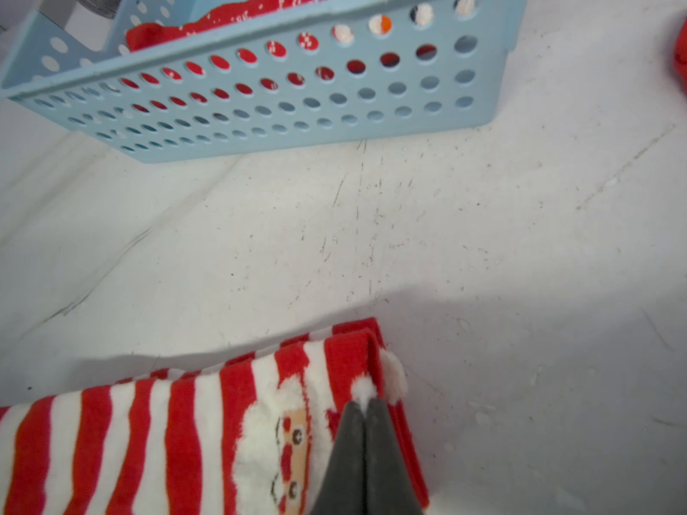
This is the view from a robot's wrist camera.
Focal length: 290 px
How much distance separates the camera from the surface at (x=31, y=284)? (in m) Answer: 0.27 metres.
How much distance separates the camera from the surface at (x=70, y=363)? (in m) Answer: 0.22 metres.
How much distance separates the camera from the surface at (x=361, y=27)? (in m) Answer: 0.11 metres.
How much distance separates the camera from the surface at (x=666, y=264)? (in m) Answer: 0.11 metres.
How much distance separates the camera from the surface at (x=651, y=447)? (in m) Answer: 0.10 metres.
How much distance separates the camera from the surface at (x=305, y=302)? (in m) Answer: 0.17 metres.
